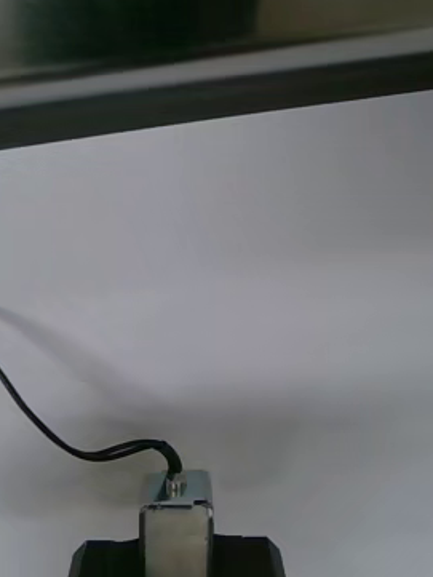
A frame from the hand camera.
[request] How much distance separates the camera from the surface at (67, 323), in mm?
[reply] 94 millimetres from the camera.
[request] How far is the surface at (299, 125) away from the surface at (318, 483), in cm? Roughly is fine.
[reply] Straight line: 7 centimetres.
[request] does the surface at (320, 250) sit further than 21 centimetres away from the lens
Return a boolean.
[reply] False
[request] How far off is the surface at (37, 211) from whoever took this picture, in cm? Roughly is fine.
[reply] It's roughly 8 centimetres from the lens.
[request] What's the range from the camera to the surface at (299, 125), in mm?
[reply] That's 84 millimetres.
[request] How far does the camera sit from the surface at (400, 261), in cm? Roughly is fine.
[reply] Its depth is about 10 centimetres.
